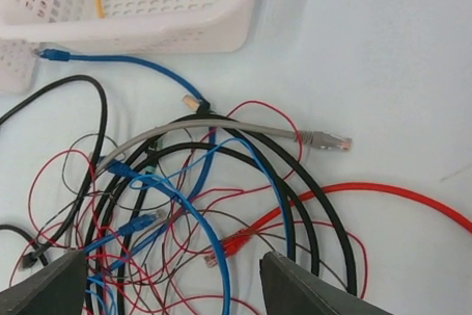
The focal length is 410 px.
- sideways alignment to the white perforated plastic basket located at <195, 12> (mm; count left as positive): -15
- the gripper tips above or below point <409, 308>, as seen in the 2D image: above
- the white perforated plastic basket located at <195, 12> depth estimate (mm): 284
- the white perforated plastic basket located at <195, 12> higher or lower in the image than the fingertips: higher
